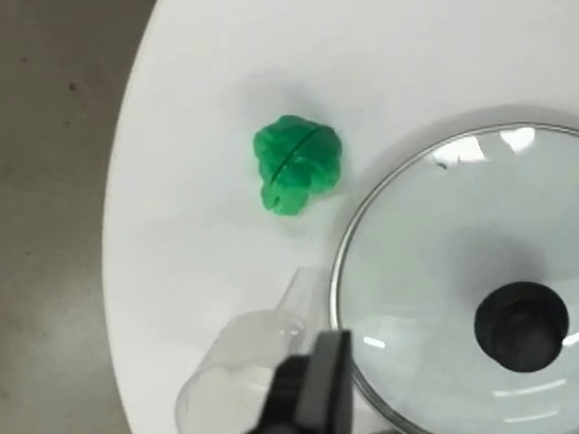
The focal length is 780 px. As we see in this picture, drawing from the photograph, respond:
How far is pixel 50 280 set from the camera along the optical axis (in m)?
1.394

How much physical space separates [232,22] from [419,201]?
0.154 meters

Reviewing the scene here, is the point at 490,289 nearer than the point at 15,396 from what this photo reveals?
Yes

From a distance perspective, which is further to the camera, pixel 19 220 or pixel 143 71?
pixel 19 220

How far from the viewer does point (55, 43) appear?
1.246m

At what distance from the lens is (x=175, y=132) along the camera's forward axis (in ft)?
1.644

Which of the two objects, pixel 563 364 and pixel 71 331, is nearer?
pixel 563 364

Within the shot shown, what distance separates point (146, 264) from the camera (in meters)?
0.537

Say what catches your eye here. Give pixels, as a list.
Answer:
- round clear-glass lid [522, 196]

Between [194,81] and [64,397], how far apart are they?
1.129 m

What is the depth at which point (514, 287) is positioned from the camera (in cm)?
46.7

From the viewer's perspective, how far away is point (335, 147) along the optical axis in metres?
0.461

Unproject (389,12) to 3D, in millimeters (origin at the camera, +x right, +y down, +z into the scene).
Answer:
(58, -118, 457)

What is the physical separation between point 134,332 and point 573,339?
30.2cm

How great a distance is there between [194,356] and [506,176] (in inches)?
9.87

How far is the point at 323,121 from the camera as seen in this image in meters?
0.485

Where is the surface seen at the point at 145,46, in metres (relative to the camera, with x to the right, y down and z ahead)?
(-0.082, -0.099, 0.486)

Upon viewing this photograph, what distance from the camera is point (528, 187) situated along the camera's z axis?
476 millimetres
